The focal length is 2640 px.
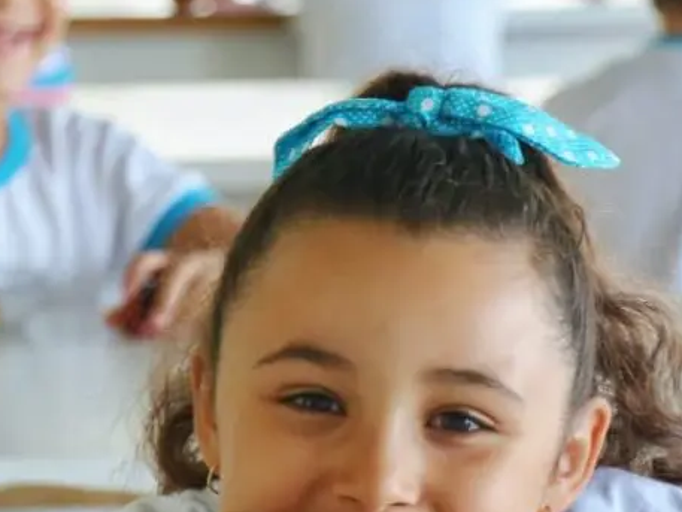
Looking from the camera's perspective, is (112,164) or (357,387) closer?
(357,387)

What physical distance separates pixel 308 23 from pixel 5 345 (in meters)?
2.81

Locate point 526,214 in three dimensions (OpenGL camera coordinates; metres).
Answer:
(0.09, 0.02, -1.32)

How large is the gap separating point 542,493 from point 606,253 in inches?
12.5

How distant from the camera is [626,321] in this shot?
1501 mm

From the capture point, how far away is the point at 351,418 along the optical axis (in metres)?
1.20

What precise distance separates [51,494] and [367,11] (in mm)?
3198

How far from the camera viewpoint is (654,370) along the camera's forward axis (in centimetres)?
153

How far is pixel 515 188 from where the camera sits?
4.36 feet

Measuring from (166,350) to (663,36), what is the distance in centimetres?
169

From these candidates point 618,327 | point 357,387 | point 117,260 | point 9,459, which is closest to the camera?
point 357,387

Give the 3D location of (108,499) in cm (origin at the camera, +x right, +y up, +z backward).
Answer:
(-16, -17, -187)

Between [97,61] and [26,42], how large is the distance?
2.57 meters

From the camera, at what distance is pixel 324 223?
128 cm

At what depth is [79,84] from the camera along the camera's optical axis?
5461mm

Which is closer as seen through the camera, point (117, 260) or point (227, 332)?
point (227, 332)

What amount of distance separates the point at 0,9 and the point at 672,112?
31.4 inches

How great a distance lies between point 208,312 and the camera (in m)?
1.40

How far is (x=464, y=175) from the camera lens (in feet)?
4.29

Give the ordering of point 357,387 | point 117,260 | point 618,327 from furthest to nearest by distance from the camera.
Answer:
point 117,260 → point 618,327 → point 357,387

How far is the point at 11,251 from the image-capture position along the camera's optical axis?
9.41 ft

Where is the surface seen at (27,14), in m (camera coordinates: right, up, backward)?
(-0.33, 0.26, -2.85)

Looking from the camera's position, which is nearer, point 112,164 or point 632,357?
point 632,357
